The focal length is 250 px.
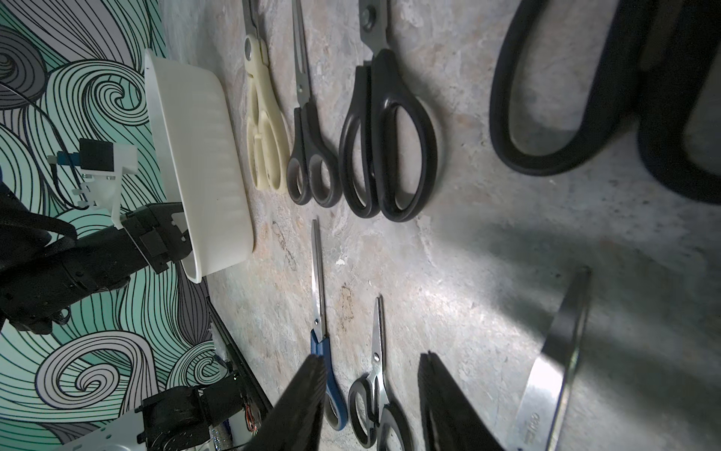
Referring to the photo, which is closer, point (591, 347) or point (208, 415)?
point (591, 347)

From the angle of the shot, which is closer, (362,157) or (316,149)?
(362,157)

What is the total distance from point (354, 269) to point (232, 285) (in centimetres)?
36.5

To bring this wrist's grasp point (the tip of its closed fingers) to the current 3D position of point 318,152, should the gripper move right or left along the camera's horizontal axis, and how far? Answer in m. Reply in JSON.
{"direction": "left", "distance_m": 0.032}

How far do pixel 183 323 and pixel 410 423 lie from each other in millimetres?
749

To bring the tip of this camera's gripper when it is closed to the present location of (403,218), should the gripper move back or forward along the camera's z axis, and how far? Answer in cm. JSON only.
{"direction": "forward", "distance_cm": 2.1}

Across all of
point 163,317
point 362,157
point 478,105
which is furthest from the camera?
point 163,317

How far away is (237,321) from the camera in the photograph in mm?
466

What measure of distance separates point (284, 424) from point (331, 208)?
0.424ft

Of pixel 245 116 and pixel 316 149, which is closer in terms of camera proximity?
pixel 316 149

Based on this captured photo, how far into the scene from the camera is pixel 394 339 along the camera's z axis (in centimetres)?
15.5

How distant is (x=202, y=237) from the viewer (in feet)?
0.841

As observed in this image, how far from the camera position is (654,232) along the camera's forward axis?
0.223ft

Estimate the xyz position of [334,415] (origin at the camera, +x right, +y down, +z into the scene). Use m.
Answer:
(-0.029, 0.161, 0.227)

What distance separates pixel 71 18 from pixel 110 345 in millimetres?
633

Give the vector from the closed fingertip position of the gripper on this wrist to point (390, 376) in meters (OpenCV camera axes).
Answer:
(0.015, 0.043, 0.069)

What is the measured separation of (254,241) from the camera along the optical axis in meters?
0.316

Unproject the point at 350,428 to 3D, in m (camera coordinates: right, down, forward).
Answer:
(-0.014, 0.165, 0.217)

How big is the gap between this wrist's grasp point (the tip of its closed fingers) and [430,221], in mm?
64

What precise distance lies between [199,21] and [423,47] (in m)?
0.372

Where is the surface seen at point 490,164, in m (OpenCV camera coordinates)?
(0.047, -0.020, 0.095)

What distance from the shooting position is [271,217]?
264 mm

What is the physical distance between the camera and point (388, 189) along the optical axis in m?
0.125

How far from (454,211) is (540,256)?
0.035 meters

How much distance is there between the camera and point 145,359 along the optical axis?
2.098ft

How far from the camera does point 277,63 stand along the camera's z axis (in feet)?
0.653

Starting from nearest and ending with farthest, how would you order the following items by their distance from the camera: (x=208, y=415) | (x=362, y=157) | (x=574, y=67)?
(x=574, y=67) < (x=362, y=157) < (x=208, y=415)
